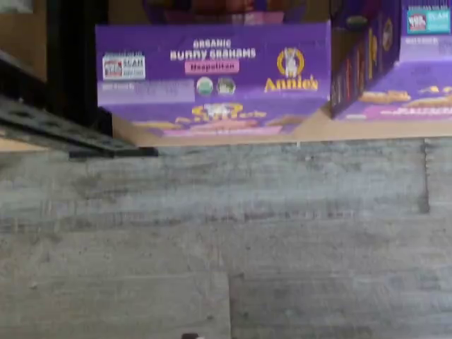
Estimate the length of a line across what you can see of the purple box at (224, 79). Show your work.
Real span ≈ 13.4 cm
Opposite edges: (98, 81), (330, 78)
Apparent span = sqrt((330 - 98)^2 + (81 - 78)^2) = 232 px
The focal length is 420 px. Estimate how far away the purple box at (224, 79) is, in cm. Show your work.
Depth = focal length * real span / apparent span = 420 * 13.4 / 232 = 24.3 cm
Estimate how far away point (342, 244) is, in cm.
50.8
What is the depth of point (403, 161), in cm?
50.9
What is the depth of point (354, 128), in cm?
44.5
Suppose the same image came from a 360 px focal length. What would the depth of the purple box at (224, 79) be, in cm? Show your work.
Depth = focal length * real span / apparent span = 360 * 13.4 / 232 = 20.8 cm
